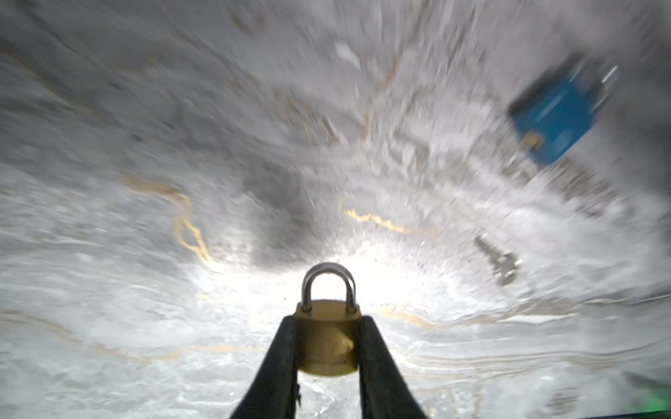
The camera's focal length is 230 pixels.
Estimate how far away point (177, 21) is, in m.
0.11
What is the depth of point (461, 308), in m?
0.17
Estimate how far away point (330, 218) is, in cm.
13.8
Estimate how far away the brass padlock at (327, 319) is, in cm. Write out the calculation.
Physical size: about 2.4 cm
Opposite edges: (295, 319), (360, 319)
Size in pixels = 360 - 295 = 65 px
Depth = focal length * physical size / size in pixels = 230 * 2.4 / 65 = 8.5 cm
